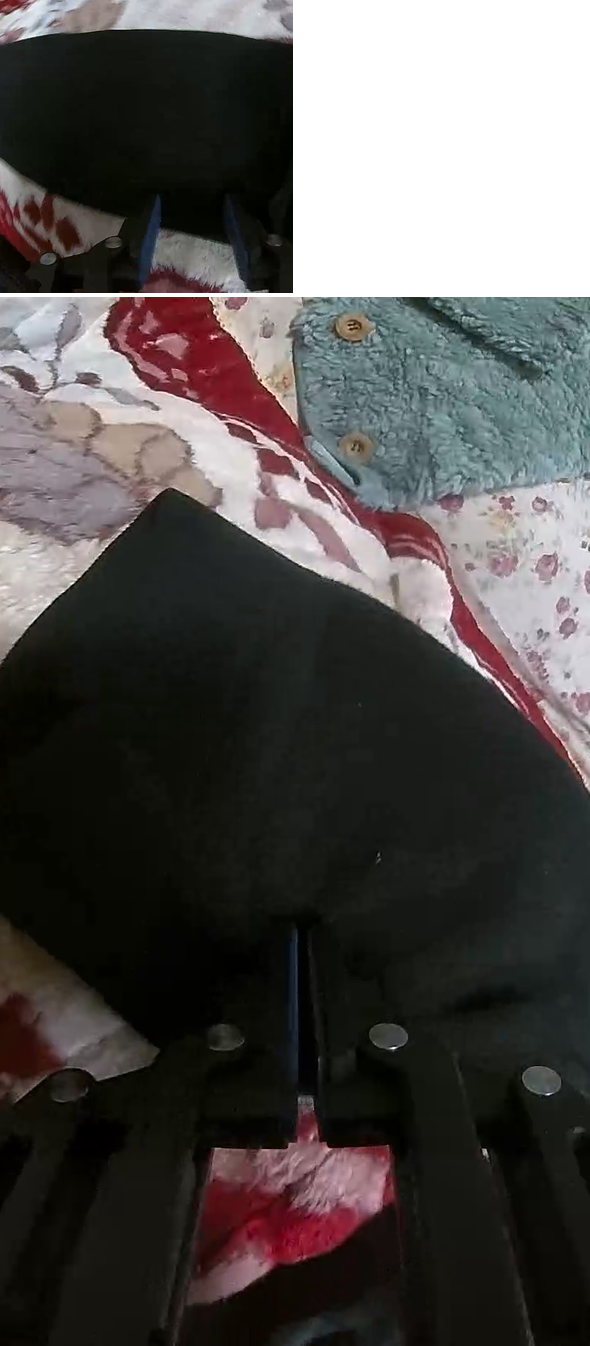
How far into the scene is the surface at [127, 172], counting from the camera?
Approximately 14.0 centimeters.
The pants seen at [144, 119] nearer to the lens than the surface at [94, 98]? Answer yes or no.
Yes.
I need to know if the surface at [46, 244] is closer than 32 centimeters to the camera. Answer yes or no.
Yes.
